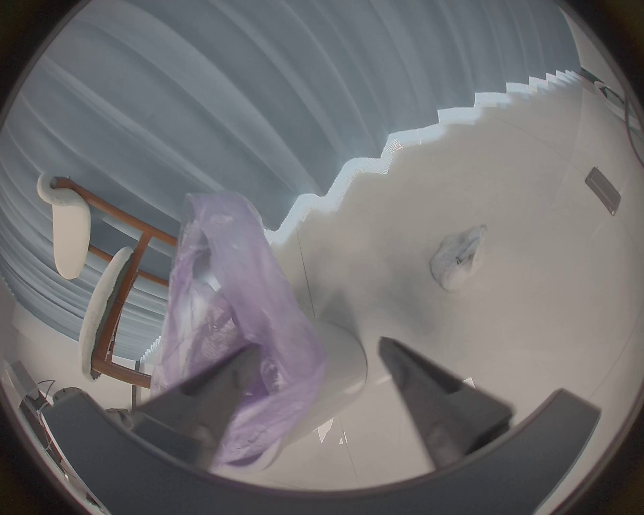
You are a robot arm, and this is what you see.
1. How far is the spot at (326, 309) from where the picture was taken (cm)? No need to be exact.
39 cm.
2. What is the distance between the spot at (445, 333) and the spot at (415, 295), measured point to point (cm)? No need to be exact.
9 cm.
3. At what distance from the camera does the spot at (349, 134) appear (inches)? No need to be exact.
17 in.
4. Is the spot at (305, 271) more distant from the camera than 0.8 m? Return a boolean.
False
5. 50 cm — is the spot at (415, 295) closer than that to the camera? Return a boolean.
True
